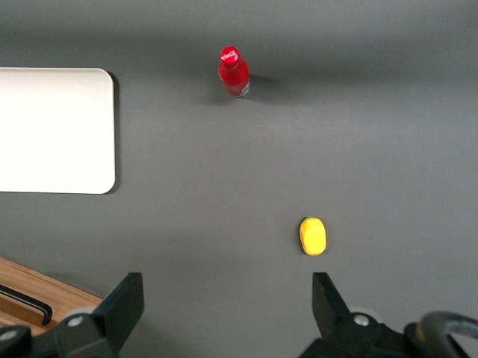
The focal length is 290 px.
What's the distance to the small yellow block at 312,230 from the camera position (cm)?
The depth is 57.8 centimetres.
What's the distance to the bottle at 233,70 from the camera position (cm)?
The depth is 44.4 centimetres.
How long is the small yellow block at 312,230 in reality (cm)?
Best guess, 7.7 centimetres.
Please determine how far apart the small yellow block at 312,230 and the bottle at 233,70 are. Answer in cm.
Around 34.1 centimetres.
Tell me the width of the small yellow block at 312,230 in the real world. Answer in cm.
About 5.0 centimetres, judging by the image.
